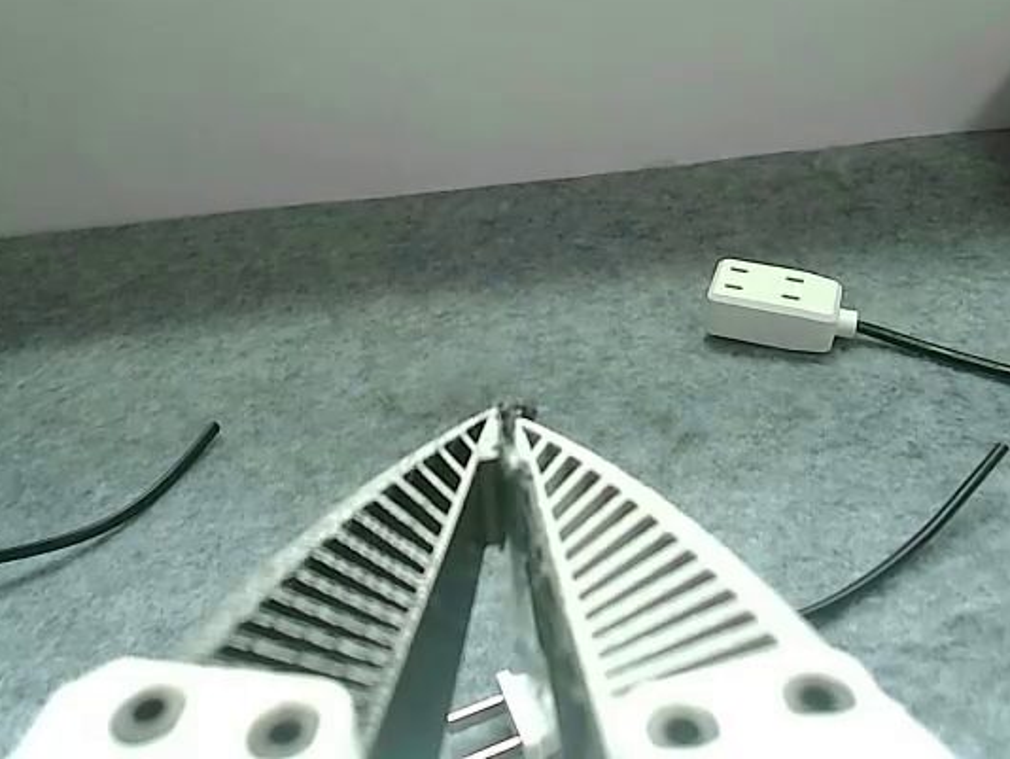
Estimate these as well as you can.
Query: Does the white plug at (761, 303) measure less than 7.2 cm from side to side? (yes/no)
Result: Yes
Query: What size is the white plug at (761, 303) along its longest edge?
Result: 5.7 cm
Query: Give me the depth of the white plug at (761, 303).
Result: 32.5 cm
